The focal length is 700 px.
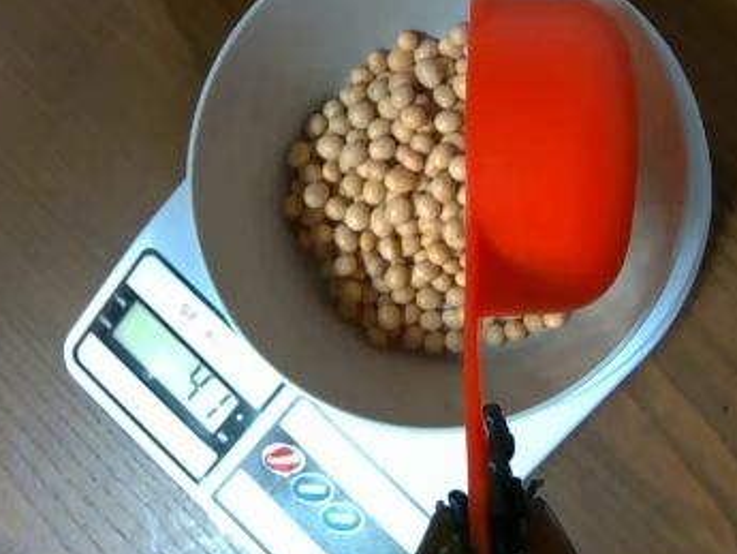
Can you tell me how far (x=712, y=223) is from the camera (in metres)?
0.22

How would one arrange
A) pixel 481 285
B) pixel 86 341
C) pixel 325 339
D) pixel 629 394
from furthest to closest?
pixel 86 341 > pixel 629 394 > pixel 325 339 > pixel 481 285

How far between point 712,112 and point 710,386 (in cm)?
9.3

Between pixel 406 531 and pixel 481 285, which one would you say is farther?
pixel 406 531

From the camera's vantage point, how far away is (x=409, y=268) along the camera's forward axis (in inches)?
7.99

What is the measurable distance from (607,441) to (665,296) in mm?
66

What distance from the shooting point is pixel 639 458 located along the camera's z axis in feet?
0.75

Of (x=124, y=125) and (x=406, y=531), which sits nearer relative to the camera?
(x=406, y=531)

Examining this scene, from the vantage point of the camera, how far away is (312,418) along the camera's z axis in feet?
0.78

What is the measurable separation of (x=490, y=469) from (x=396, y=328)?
112 millimetres

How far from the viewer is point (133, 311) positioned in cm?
25.8

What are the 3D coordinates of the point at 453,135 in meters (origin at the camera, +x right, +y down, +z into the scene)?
(0.025, -0.039, 0.195)

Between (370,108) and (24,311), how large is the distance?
0.17 metres

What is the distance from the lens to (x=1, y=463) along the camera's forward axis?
0.30 m

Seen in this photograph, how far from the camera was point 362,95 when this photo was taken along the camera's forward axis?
20.3 centimetres

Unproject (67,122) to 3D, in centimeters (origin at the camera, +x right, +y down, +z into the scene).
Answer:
(-11.3, -5.8, 28.6)

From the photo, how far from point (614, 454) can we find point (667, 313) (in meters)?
0.06

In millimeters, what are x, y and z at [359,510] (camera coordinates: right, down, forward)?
(-2, 80, 237)

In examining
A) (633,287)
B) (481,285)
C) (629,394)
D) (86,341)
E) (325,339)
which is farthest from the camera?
(86,341)

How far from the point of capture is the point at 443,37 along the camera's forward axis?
201mm

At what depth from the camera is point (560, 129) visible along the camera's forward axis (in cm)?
11.3

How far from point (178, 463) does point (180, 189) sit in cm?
9.7

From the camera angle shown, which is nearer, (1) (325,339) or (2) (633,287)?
(2) (633,287)
